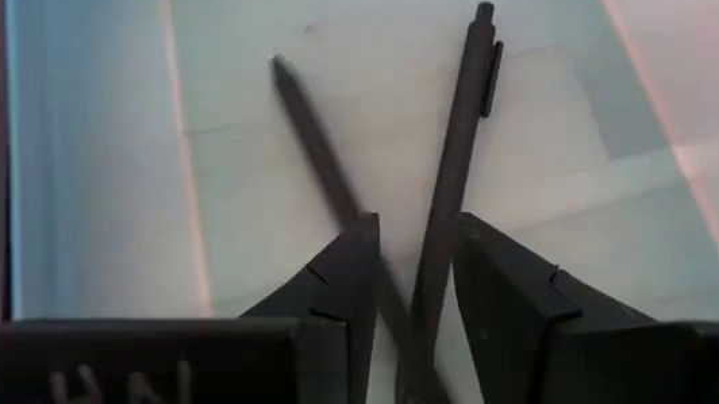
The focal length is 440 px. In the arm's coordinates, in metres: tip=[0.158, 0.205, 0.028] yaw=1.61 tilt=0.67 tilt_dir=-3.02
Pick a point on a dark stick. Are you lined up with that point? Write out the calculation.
Dark stick: at (346, 210)
Spot straight below the gripper: (414, 258)
Gap right in the picture: about -0.022 m
Gap up in the picture: about 0.017 m
Picture right, in the arm's axes = (cos(yaw), sin(yaw)) = (cos(1.61), sin(1.61)) = (-0.039, 0.999)
Picture up, in the arm's axes = (-sin(yaw), cos(yaw)) = (-0.999, -0.039)
Move = gap right * picture right + gap up * picture up = -0.022 * (-0.039, 0.999) + 0.017 * (-0.999, -0.039) = (-0.016, -0.023) m
Target = tip + move = (0.158, 0.205) + (-0.016, -0.023) = (0.142, 0.182) m
Length of the move = sqrt((-0.016)^2 + (-0.023)^2) = 0.028 m
Lined up (within 0.02 m)? 0.028 >= 0.02, so no
